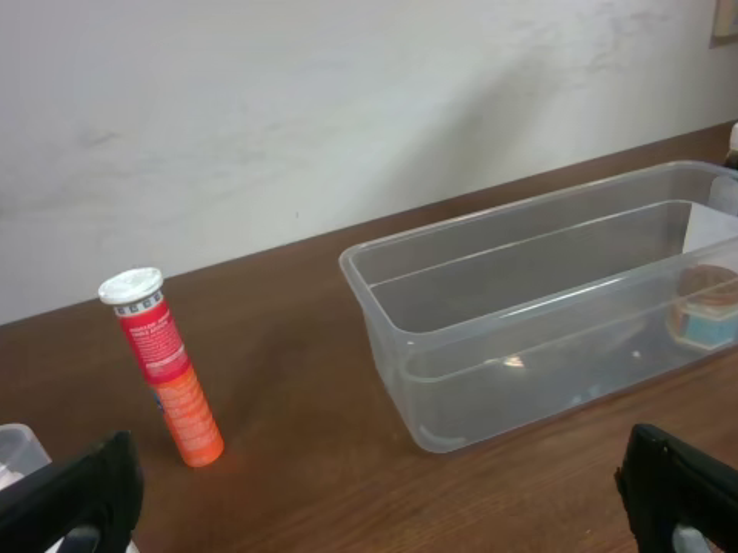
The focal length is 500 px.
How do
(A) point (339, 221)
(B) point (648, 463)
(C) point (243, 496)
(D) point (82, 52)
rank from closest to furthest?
(B) point (648, 463) → (C) point (243, 496) → (D) point (82, 52) → (A) point (339, 221)

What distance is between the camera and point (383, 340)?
11.57 inches

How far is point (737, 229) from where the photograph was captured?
0.387 m

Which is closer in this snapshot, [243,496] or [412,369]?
[412,369]

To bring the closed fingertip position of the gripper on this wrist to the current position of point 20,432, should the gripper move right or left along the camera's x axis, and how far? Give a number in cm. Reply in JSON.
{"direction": "left", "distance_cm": 12.4}

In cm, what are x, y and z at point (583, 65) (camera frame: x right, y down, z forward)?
(31.1, -30.6, 70.8)

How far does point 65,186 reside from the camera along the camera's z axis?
0.553 metres

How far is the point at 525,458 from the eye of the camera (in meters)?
0.300

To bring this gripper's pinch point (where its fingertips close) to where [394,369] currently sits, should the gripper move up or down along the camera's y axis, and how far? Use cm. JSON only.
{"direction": "down", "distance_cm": 2.2}

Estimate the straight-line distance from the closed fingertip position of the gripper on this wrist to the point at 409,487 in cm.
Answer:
22.1

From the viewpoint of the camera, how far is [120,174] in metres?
0.566

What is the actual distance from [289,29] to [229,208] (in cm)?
21.8

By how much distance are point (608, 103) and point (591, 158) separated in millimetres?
85

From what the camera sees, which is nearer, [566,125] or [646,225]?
[646,225]

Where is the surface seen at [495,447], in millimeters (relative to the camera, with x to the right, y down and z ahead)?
(80, 108, 310)

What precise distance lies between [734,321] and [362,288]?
0.866 feet

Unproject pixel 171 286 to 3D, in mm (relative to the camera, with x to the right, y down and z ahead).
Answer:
(-235, 12, 602)

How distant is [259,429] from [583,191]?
0.311m

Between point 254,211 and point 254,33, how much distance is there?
0.669 feet

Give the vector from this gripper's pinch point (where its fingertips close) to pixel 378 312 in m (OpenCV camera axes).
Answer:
(0.004, -0.013, 0.200)

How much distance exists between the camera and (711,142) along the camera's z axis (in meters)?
0.773

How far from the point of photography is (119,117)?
543 mm

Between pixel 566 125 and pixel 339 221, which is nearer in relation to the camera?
pixel 339 221

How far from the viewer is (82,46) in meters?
0.506

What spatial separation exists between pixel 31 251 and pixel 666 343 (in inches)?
24.85

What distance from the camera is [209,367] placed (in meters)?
0.438

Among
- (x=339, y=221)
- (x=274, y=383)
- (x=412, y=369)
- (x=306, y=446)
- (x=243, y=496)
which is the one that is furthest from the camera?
(x=339, y=221)
